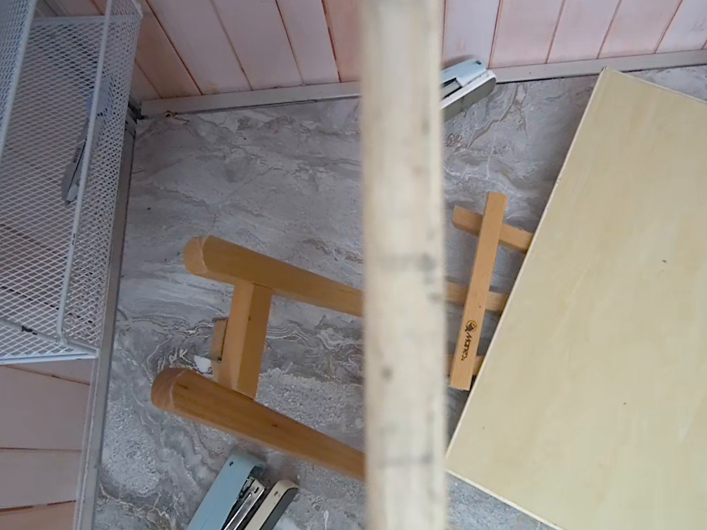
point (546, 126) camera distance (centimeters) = 52
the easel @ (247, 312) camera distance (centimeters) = 27
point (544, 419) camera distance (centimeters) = 36
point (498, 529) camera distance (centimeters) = 38
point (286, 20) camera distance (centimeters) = 51
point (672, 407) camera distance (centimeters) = 34
